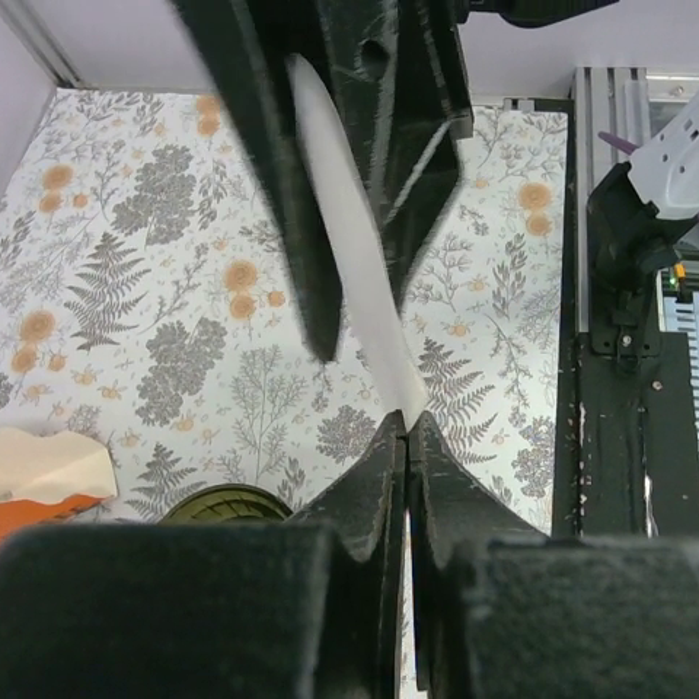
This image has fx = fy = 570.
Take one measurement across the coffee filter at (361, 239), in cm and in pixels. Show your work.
True span ≈ 1.4 cm
Edge pixels: (333, 248), (379, 234)
Span in the image = √((379 − 333)² + (248 − 234)²) = 48 px
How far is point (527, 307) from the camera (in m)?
0.620
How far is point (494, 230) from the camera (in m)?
0.661
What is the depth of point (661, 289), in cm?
61.5
